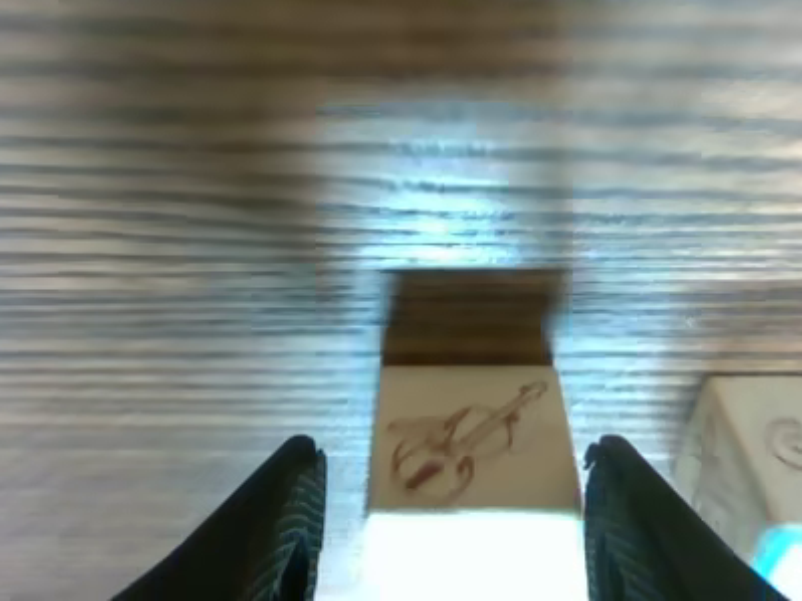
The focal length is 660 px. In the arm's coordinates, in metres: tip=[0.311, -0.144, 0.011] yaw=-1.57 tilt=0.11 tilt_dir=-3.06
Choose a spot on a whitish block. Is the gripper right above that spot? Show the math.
Whitish block: at (471, 441)
Where the gripper would land: (439, 472)
Offset right in the picture ≈ 0.004 m
Offset up in the picture ≈ 0.004 m
Picture right, in the arm's axes = (cos(yaw), sin(yaw)) = (cos(-1.57), sin(-1.57)) = (0.001, -1.000)
Picture up, in the arm's axes = (-sin(yaw), cos(yaw)) = (1.000, 0.001)
Move = offset right × picture right + offset up × picture up = 0.004 × (0.001, -1.000) + 0.004 × (1.000, 0.001) = (0.004, -0.004) m
Target = tip + move = (0.311, -0.144) + (0.004, -0.004) = (0.315, -0.148) m
Length of the move = √(0.004² + (-0.004)²) = 0.006 m
Lined up (within 0.02 m)? 0.006 < 0.02, so yes
